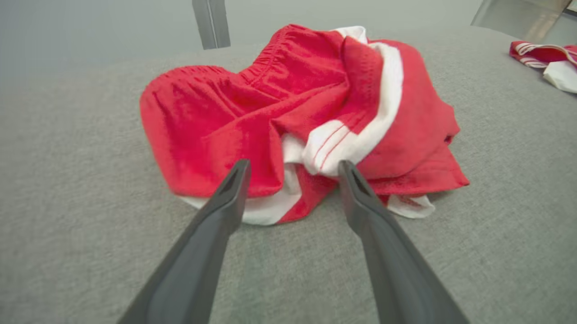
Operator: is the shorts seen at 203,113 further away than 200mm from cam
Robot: nope
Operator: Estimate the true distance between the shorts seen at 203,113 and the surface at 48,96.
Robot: 212mm
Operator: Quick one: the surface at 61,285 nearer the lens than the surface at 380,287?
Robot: nope
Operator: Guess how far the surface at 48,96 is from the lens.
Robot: 210mm
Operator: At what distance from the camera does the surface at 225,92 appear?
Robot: 147mm
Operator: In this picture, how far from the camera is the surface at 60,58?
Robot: 472mm
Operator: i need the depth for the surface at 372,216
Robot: 74mm
